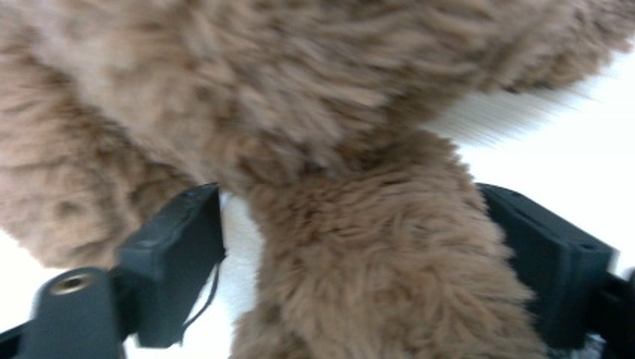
What's the camera depth reading for the spot at pixel 177,293? Measure in centimeters.
6.7

Please compute the straight-line distance between the spot at pixel 346,219 and the spot at pixel 59,102. Measure in centimeters.
9.0

The spot at pixel 250,287 and the spot at pixel 346,219: which one is nearer to the camera?
spot at pixel 346,219

Which of the two, the spot at pixel 18,172 or the spot at pixel 595,142, is further from the camera?
spot at pixel 595,142

How far away does the spot at pixel 601,139 sit from the point where this was shot? Measure in centimeters.
13.3

Depth reading at the spot at pixel 59,102? Measure in centimeters.
9.3

